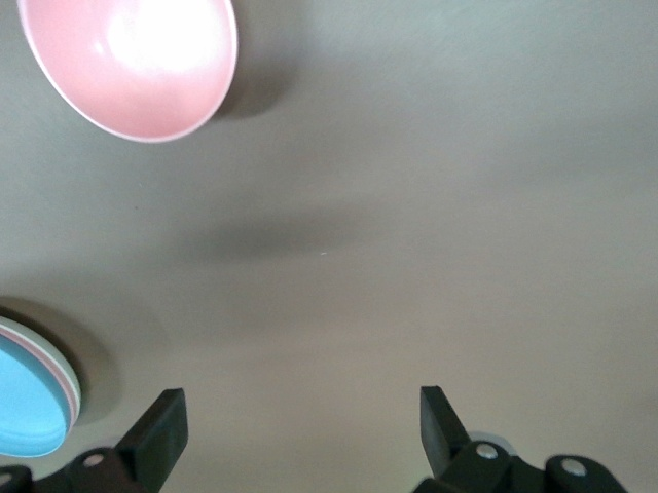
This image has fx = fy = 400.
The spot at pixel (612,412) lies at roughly 17.3 in from the camera.
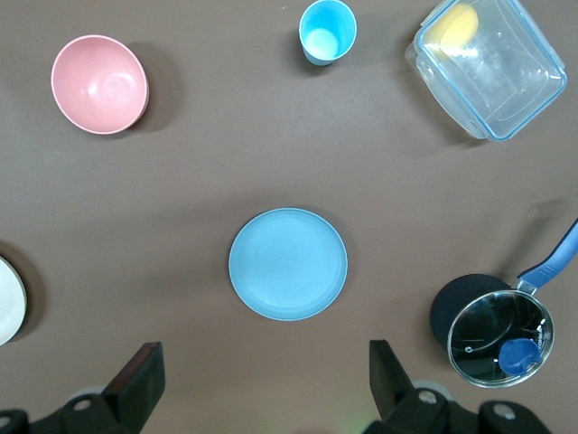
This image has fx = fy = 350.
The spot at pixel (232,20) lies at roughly 20.9 in from the camera.
